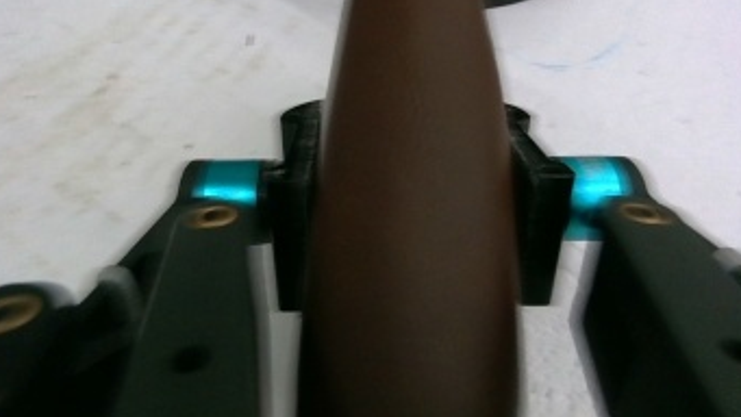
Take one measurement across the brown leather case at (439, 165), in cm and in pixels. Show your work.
Actual size: about 3.6 cm
Endpoints: (320, 165), (509, 165)
Size in the image = 509 - 320 = 189 px
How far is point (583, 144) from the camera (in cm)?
16.6
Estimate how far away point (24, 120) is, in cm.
17.0
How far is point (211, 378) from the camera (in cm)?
4.9
